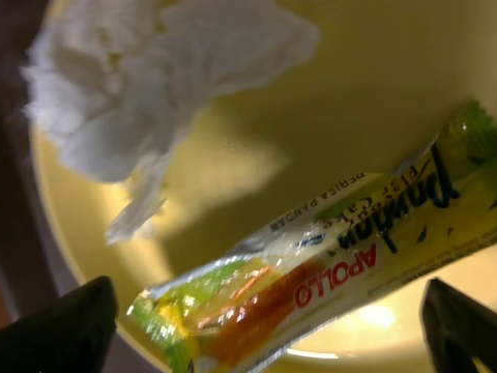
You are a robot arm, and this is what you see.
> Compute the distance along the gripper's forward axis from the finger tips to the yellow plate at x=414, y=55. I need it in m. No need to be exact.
0.04 m.
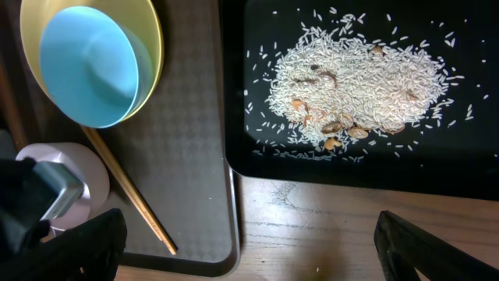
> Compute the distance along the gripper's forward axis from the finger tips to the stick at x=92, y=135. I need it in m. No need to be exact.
0.23 m.
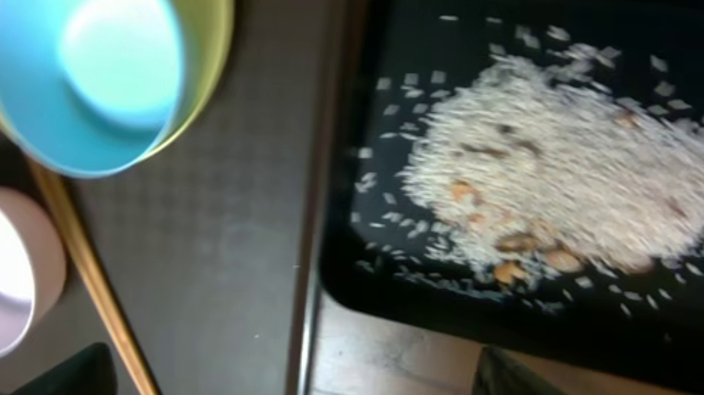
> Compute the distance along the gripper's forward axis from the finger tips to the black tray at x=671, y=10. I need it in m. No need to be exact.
0.17 m.
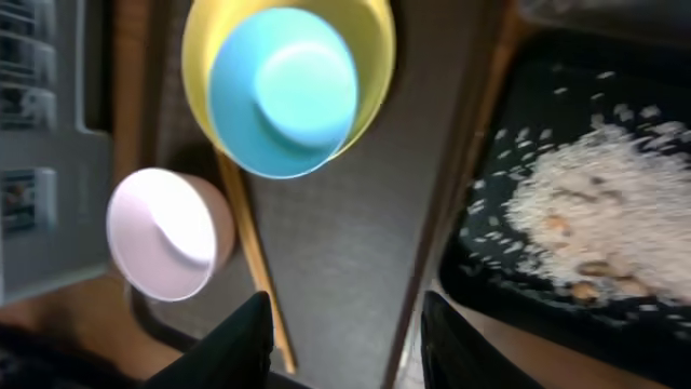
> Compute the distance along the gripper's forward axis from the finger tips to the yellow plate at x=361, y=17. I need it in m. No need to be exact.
0.23 m.
